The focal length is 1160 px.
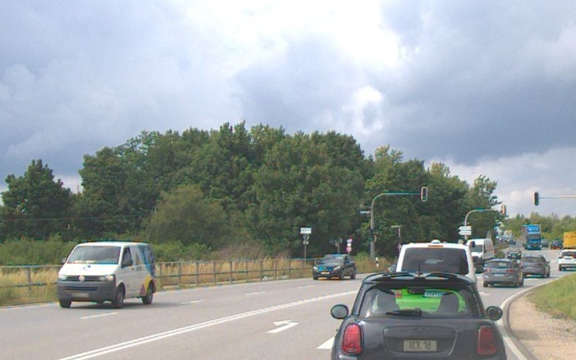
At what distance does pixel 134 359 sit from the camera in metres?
18.5

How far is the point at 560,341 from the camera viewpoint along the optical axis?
79.7 ft

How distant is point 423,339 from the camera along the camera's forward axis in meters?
10.5

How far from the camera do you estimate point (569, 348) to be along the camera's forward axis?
22.2m

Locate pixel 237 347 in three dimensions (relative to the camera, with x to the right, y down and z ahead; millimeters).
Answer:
(-908, 2865, 20807)

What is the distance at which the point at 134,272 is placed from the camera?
36864mm

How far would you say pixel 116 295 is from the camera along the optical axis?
3600cm

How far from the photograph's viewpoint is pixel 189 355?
1922 centimetres

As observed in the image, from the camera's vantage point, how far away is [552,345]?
23.3 meters

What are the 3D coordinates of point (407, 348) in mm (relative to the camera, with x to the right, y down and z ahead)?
(1087, 1458, 10483)

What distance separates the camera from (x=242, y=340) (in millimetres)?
22653
